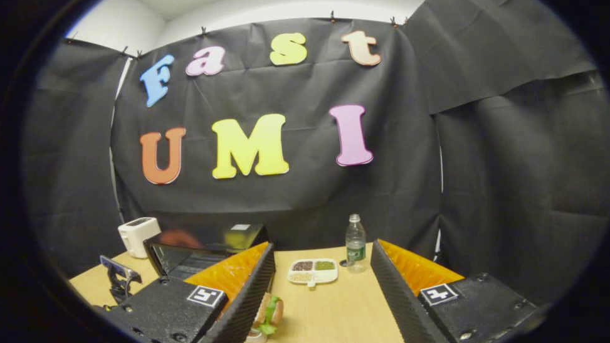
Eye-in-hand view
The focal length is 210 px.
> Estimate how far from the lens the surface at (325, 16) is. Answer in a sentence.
The depth is 91.8 centimeters.
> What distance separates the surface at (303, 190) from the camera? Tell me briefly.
About 88.6 centimeters from the camera.
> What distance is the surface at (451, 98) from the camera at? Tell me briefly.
About 66.6 centimeters.
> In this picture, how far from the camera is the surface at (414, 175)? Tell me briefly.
85.1 centimeters.
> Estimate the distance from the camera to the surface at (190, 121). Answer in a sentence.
The camera is 86.0 centimeters from the surface at (190, 121).
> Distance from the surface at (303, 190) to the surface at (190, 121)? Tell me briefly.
Close to 67.6 centimeters.
